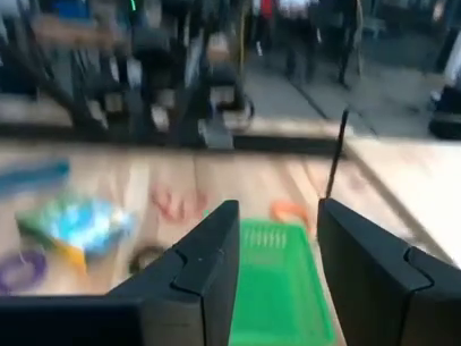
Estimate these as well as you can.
<question>I need to know whether the green tray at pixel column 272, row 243 is less than 8 inches from the hand's fingertips.</question>
<answer>Nope</answer>
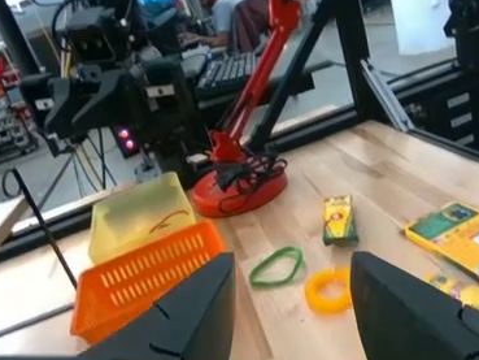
<question>I need to know whether the orange tray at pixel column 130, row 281 is less than 40 inches from the hand's fingertips.</question>
<answer>Yep</answer>
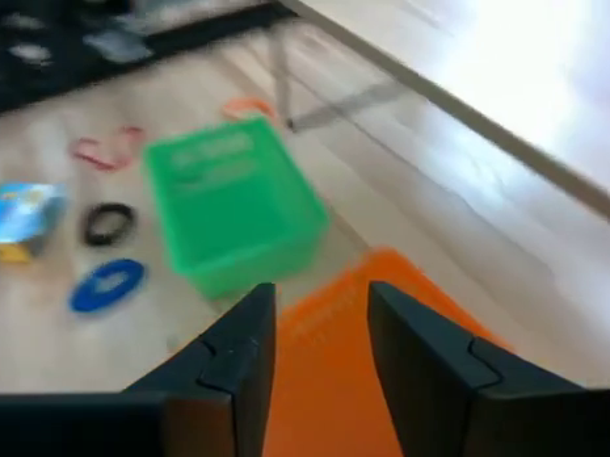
<question>I need to know whether the green tray at pixel column 238, row 204 is less than 30 inches from the hand's fingertips.</question>
<answer>Yep</answer>
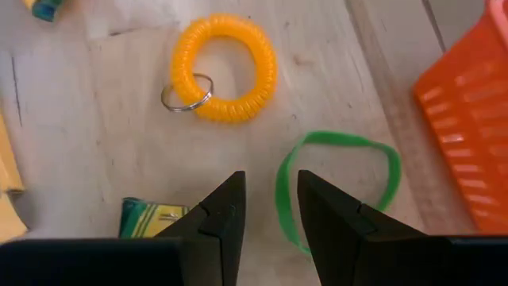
<question>I need to know whether the orange tray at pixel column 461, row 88 is less than 1 inch from the hand's fingertips.</question>
<answer>Nope</answer>
